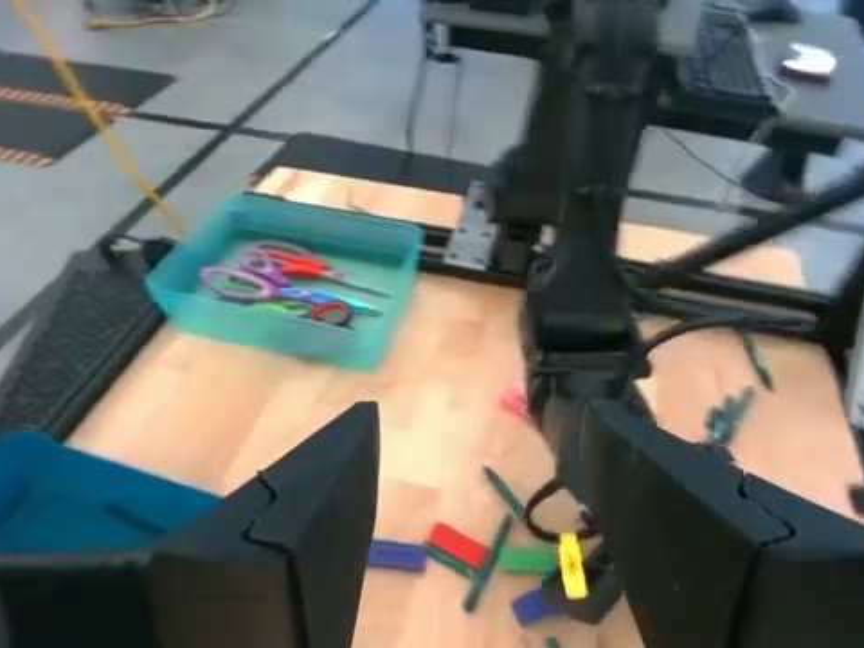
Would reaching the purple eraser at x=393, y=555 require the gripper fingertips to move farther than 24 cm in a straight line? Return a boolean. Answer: True
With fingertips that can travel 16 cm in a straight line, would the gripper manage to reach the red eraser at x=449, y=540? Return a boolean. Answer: False
